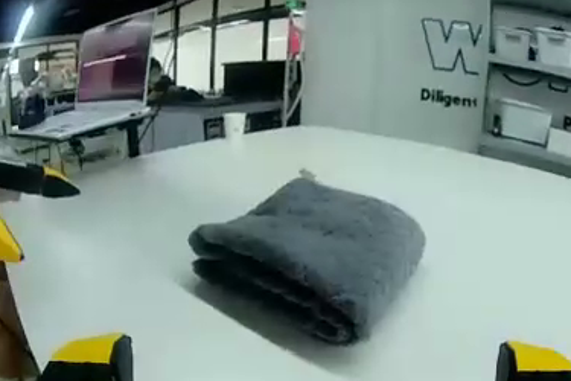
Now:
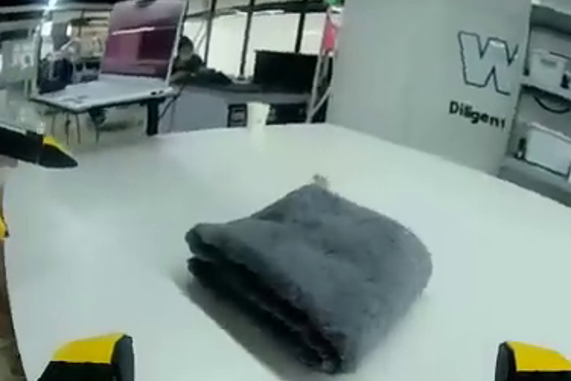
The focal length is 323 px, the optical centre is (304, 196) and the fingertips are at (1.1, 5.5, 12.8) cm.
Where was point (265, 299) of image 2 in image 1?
[273, 282]
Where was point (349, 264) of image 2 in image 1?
[347, 240]
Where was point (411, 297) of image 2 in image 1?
[410, 264]
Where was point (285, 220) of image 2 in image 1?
[279, 213]
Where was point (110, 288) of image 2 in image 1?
[118, 299]
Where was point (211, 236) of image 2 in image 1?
[214, 235]
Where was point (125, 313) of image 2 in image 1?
[137, 319]
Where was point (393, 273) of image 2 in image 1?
[390, 243]
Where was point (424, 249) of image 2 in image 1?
[414, 222]
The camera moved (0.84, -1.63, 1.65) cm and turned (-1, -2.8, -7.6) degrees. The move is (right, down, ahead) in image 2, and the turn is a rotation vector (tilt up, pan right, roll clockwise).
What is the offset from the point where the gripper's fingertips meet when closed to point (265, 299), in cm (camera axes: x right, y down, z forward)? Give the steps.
In image 1: (273, 282)
Lens distortion: too large to triangulate
Estimated depth ≈ 23.1 cm
Right of the camera ≈ -2.9 cm
Down from the camera ≈ 7.7 cm
From the fingertips = (right, down, depth) − fingertips = (-2.9, 7.7, 23.1) − (1.1, 5.5, 12.8) = (-4.0, 2.2, 10.3) cm
Between the fingers? no
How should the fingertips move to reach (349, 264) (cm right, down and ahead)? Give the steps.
In image 1: (347, 240)
Lens distortion: small
Without the rotation = (347, 240) rotated by (1, 2.8, 7.6) degrees = (357, 241)
Parallax in y = 241 − 264 = -23 px
Pixels from centre = 241 − 196 = 45 px
Depth = (focal length × move down − pixels from centre × move ahead) ÷ parallax = (323 × (-1.63) − 45 × 1.65) ÷ (-23) = (-526.49 − 74.25) ÷ (-23) = -600.74 ÷ (-23) = 26.1 cm
Right of the camera = (x − centre x) × depth ÷ focal length = (349 − 304) × 26.1 ÷ 323 = 3.6 cm
Down from the camera = (y − centre y) × depth ÷ focal length = (264 − 196) × 26.1 ÷ 323 = 5.5 cm
From the fingertips = (right, down, depth) − fingertips = (3.6, 5.5, 26.1) − (1.1, 5.5, 12.8) = (2.5, 0.0, 13.3) cm
Between the fingers? no
